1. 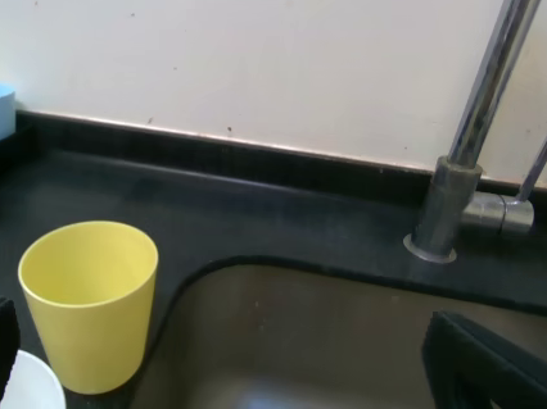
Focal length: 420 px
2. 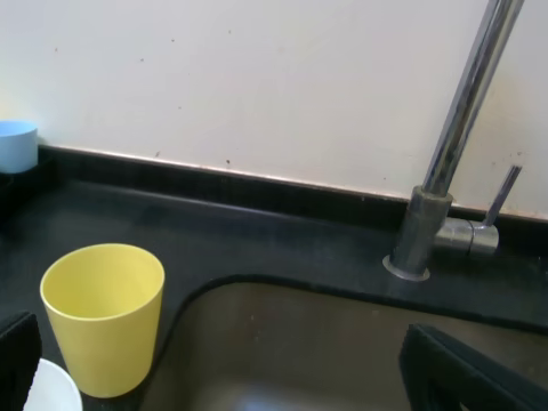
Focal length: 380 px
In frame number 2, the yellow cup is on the left.
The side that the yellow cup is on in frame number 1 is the left.
